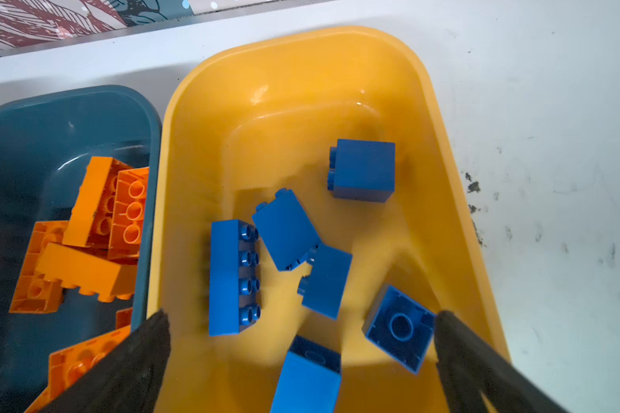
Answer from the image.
Prompt: If the blue lego @ (x=399, y=325) were slid straight toward the orange brick @ (x=68, y=266), would it move right or left across the image?
Response: left

Prompt: If the orange brick @ (x=68, y=266) gets towed away from the middle of the image, which side goes first, left or right?
Response: left

Prompt: If someone wants the gripper to back off from the blue lego @ (x=399, y=325), which way, right or left, should they move it in the camera's view?
Response: left

